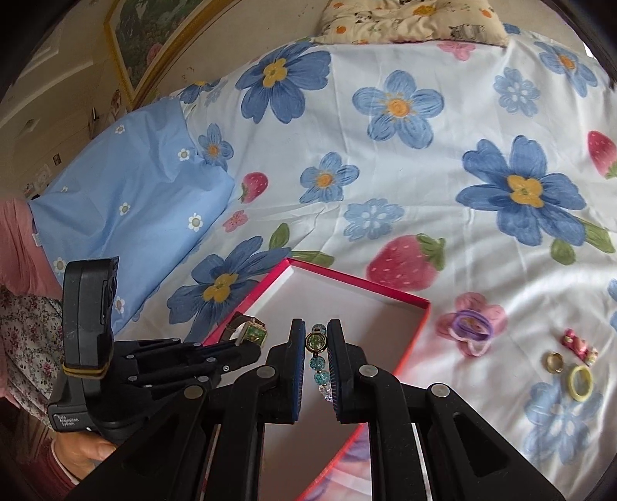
### Estimate how far from the lens the spot at pixel (x=501, y=313) is. Measure in centimeters. Roughly is fine. Just the number.
20

### In this picture, how far from the camera is the spot at pixel (x=333, y=192) (centimeters)? Roughly is fine. Just the number.
49

### From this vantage point, how far off is the spot at pixel (x=398, y=94) (centimeters)? Roughly is fine. Just the number.
36

### How far away does the spot at pixel (x=375, y=68) sit from the point where this was shot (centimeters)? Roughly is fine. Just the number.
34

### How far is it from the spot at pixel (x=154, y=311) over to the spot at pixel (x=333, y=192) (centimeters)? Roughly is fine. Just the number.
48

### Looking at this photo, is the spot at pixel (x=226, y=150) farther from the camera than the spot at pixel (x=154, y=311)?
Yes.

### Find the depth of the spot at pixel (x=165, y=177). Measure in centimeters. Roughly is fine. Just the number.
67

